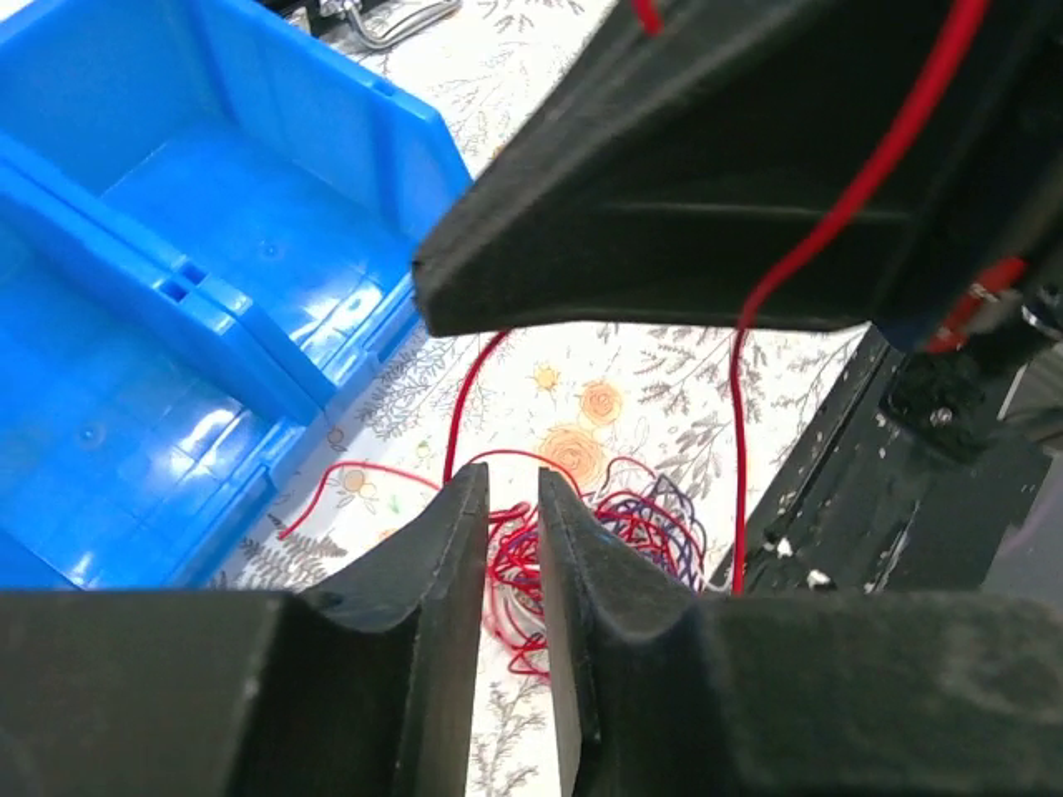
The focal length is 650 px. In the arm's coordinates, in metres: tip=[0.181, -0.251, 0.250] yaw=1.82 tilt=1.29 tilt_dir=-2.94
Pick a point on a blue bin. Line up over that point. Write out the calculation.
Blue bin: pixel (223, 195)
Where the gripper would land: (455, 601)
Error right in the image ≈ -0.165 m
Error up in the image ≈ 0.253 m
Image right, in the arm's axes = (cos(yaw), sin(yaw)) = (cos(1.82), sin(1.82)) = (-0.247, 0.969)
Image up, in the arm's axes = (-sin(yaw), cos(yaw)) = (-0.969, -0.247)
Move = error right × image right + error up × image up = -0.165 × (-0.247, 0.969) + 0.253 × (-0.969, -0.247) = (-0.204, -0.222) m
Target = tip + move = (0.181, -0.251) + (-0.204, -0.222) = (-0.023, -0.473) m
Distance to move = √((-0.204)² + (-0.222)²) = 0.301 m
Lined up already (within 0.02 m)? 0.301 ≥ 0.02, so no
